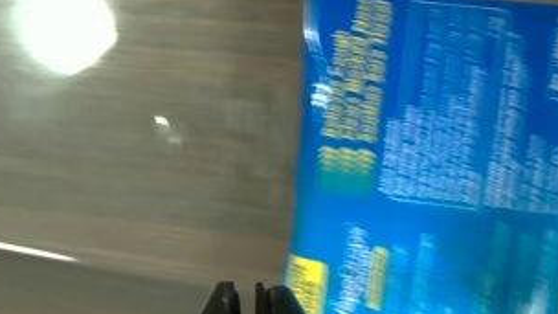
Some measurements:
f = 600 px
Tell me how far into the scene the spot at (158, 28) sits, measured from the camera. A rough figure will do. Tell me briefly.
It's roughly 203 millimeters from the lens.
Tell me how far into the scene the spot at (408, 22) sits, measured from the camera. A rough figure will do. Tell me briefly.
It's roughly 156 millimeters from the lens.
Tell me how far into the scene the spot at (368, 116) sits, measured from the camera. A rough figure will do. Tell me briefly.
It's roughly 160 millimeters from the lens.
